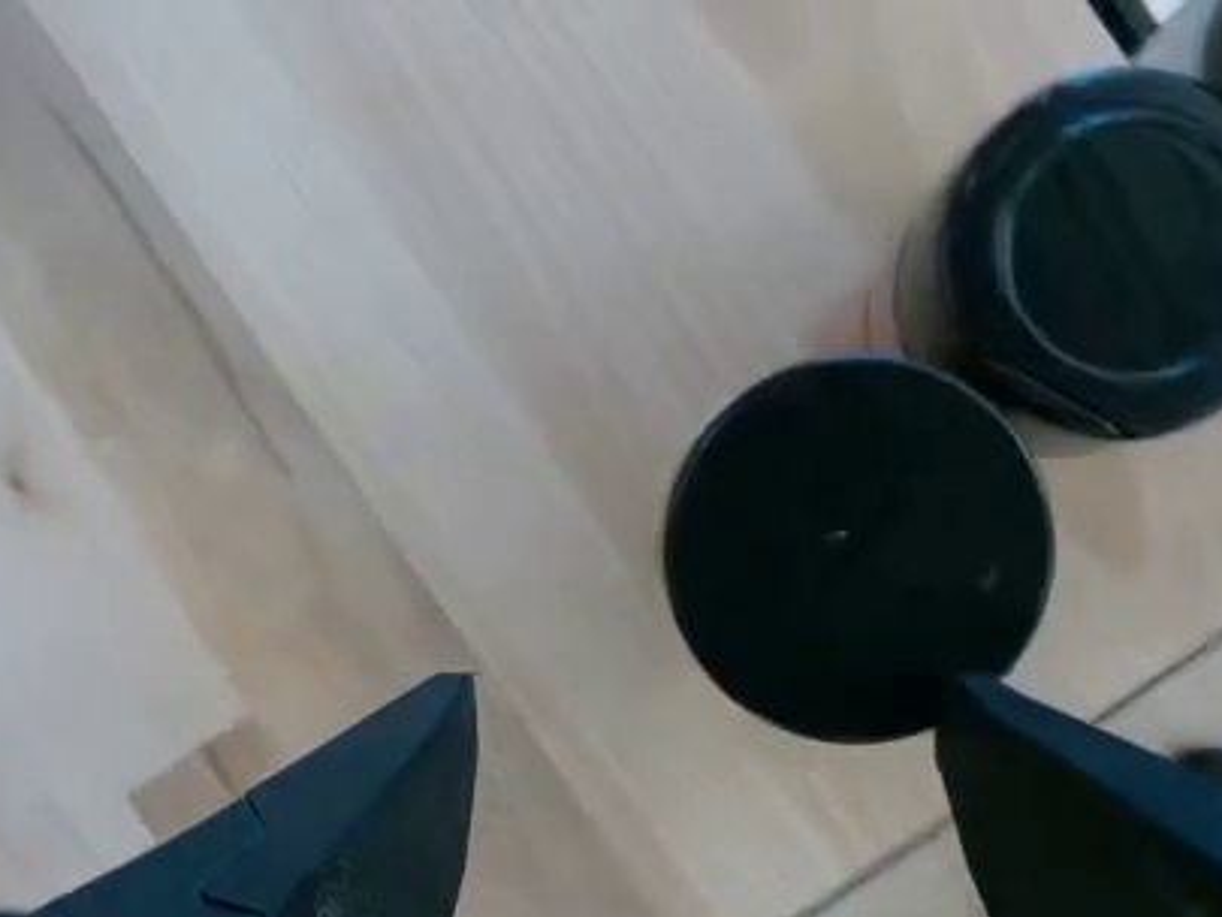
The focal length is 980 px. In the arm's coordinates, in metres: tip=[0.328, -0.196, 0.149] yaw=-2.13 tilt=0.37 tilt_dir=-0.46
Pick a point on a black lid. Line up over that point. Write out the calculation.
Black lid: pixel (861, 517)
Where the gripper would land: (715, 710)
Gap right in the picture ≈ 0.016 m
Gap up in the picture ≈ 0.022 m
Picture right, in the arm's axes = (cos(yaw), sin(yaw)) = (cos(-2.13), sin(-2.13)) = (-0.531, -0.848)
Picture up, in the arm's axes = (-sin(yaw), cos(yaw)) = (0.848, -0.531)
Move = gap right × picture right + gap up × picture up = 0.016 × (-0.531, -0.848) + 0.022 × (0.848, -0.531) = (0.010, -0.025) m
New position = tip + move = (0.328, -0.196) + (0.010, -0.025) = (0.338, -0.221) m
Length of the move = √(0.010² + (-0.025)²) = 0.027 m
Already lined up (within 0.02 m)? 0.027 ≥ 0.02, so no
